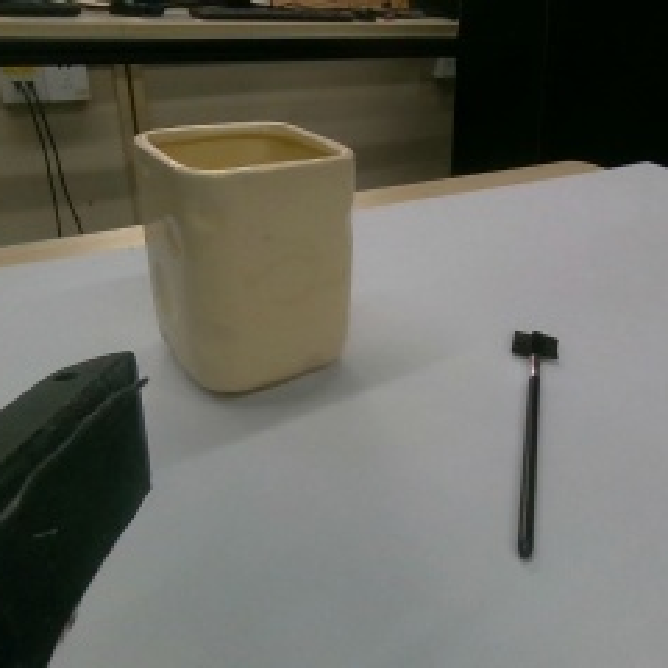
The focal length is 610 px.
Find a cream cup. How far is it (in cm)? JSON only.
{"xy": [246, 251], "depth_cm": 24.8}
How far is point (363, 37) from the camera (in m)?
1.255
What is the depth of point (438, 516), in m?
0.232
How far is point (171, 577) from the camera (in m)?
0.203
